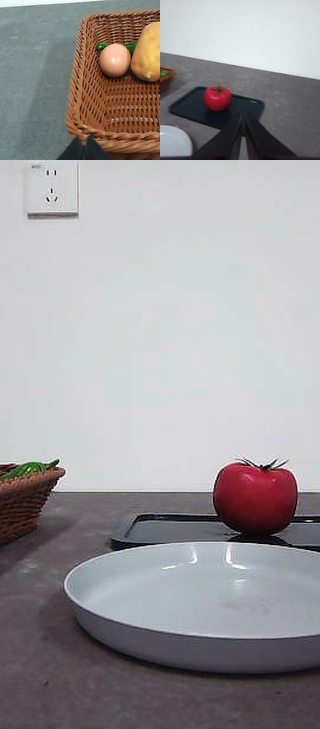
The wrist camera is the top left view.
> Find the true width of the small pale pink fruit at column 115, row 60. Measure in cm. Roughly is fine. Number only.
4
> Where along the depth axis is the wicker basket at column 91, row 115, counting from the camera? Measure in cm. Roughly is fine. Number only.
26
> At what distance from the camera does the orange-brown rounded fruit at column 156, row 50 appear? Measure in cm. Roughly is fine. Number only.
31
